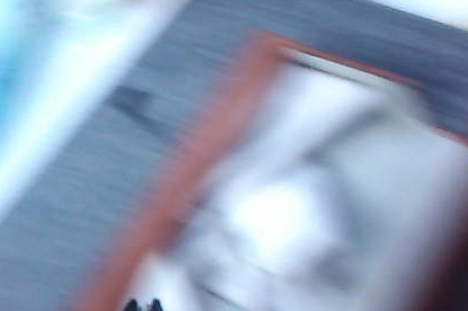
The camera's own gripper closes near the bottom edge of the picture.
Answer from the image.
Q1. Give me the fingertip distance to the case at x=299, y=213. [metres] No need to be exact. Reply in plain English.
A1. Measured from the fingertips, the case at x=299, y=213 is 0.08m away.

